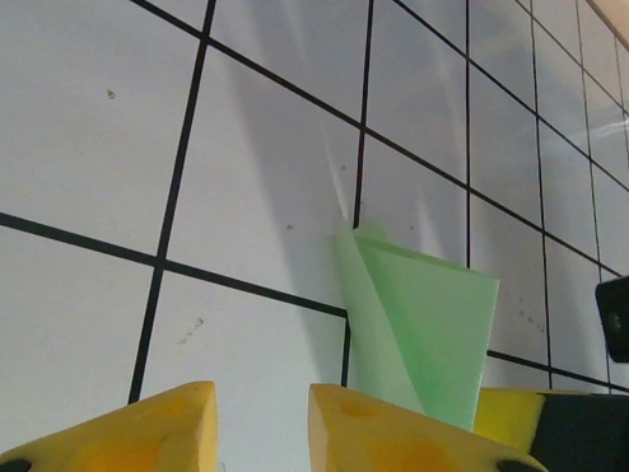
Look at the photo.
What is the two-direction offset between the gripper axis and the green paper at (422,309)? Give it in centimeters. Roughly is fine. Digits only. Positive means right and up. 7, -6
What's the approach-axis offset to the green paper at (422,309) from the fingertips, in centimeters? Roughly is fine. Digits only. 12
